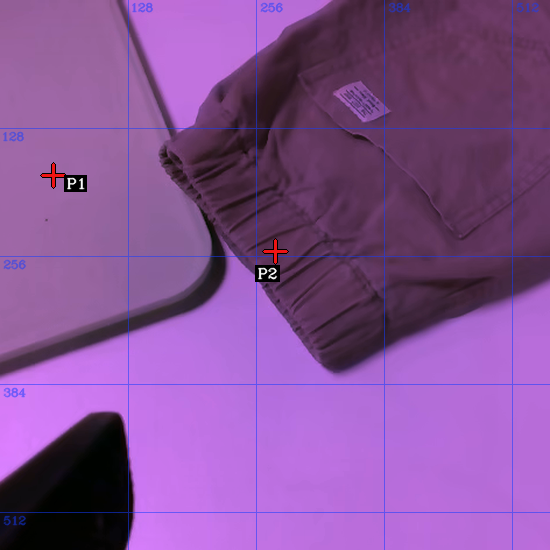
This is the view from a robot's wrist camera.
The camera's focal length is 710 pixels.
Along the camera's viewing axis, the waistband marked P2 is 38.3 centimeters out.
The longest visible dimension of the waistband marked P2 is 16.3 centimeters.
